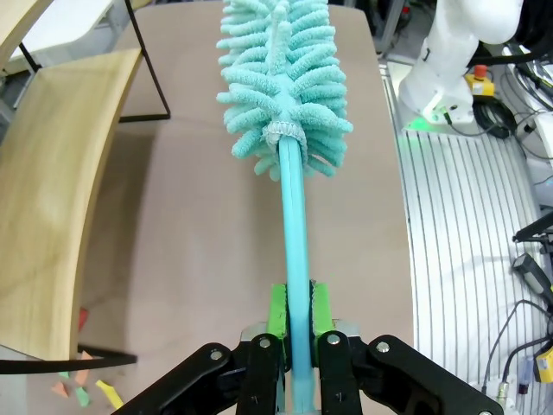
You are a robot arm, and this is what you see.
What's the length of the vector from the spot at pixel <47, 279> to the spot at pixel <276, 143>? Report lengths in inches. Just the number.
10.8

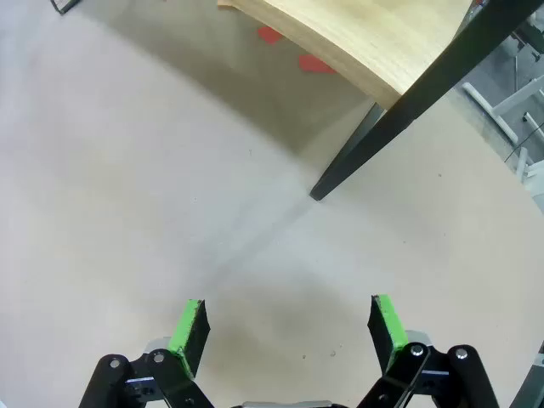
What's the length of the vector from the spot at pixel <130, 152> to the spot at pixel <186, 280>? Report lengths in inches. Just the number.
5.0

